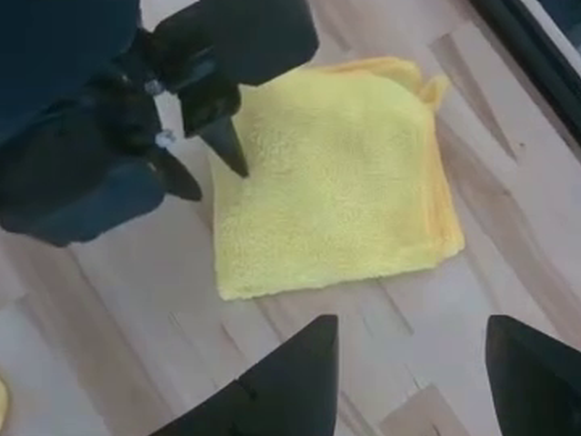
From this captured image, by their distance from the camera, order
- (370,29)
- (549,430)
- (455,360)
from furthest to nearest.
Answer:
(370,29) > (455,360) > (549,430)

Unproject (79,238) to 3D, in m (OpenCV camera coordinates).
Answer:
(-0.078, 0.008, 0.210)

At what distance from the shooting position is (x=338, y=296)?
0.33 meters

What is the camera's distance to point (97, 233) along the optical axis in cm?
20.9

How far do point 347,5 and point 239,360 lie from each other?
0.26 metres

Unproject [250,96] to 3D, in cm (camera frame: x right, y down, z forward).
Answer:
(-2.3, -7.5, 33.5)

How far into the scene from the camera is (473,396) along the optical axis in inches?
12.34

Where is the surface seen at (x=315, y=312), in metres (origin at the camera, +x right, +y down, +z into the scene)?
(0.017, 0.060, 0.330)

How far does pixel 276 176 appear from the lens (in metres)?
0.33

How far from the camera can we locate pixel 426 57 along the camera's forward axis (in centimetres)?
36.8

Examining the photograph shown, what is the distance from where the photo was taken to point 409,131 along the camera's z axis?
0.33 meters

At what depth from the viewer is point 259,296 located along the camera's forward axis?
13.16 inches

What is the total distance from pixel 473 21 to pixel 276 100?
0.16 metres

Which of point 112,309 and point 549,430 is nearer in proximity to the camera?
point 549,430

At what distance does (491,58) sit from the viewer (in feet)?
1.20

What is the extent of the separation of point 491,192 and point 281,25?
0.659ft

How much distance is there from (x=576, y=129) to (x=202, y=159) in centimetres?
25.8

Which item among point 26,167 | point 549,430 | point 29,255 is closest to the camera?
point 549,430

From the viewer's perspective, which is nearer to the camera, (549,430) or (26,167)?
(549,430)

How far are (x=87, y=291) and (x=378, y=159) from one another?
197mm

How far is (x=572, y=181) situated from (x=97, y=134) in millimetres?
304

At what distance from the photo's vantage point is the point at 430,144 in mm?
330
